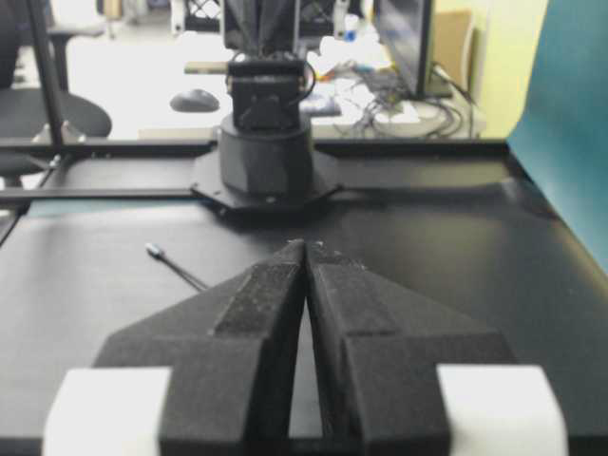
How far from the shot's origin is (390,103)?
3.750 feet

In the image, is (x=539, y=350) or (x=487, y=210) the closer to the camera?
(x=539, y=350)

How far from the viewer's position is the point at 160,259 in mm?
670

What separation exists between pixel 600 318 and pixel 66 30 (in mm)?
1480

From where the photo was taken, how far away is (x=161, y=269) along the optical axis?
0.659 metres

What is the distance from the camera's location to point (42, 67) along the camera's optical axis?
0.830m

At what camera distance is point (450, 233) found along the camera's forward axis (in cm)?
73.5

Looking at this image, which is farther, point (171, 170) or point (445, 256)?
point (171, 170)

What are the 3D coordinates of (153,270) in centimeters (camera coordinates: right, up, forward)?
(-15.6, -3.6, 65.8)

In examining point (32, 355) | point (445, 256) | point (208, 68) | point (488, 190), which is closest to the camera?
point (32, 355)

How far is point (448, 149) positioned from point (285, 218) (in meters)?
0.312

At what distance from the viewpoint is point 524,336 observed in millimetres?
573

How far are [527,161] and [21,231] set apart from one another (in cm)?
65.6

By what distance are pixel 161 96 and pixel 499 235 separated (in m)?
0.729

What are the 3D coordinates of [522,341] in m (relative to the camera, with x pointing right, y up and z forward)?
(0.205, -0.096, 0.567)

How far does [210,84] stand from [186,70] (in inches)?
3.90

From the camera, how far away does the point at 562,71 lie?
740 mm

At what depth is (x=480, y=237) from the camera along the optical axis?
0.727m

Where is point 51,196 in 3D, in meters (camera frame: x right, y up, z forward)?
(-0.311, 0.051, 0.774)

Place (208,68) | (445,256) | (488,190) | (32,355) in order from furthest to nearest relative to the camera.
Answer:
1. (208,68)
2. (488,190)
3. (445,256)
4. (32,355)

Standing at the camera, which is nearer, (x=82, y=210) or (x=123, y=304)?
(x=123, y=304)

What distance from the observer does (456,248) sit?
70.5cm

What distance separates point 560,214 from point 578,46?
0.649ft
